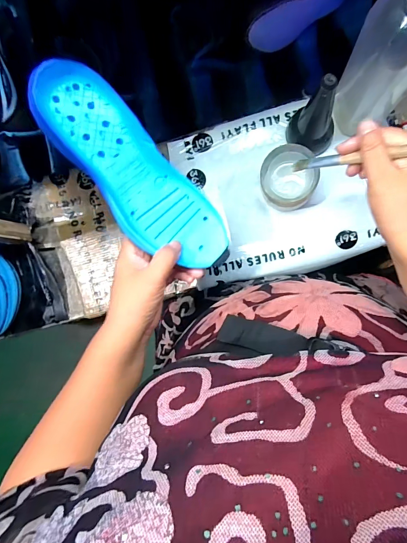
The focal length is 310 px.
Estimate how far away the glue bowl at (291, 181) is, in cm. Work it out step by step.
Endpoints: (288, 143), (288, 211)
True span ≈ 10.0 cm
Span in the image = 211 − 143 = 68 px
Distance = focal length × true span / span in the image = 310 × 10.0 / 68 = 45.6 cm
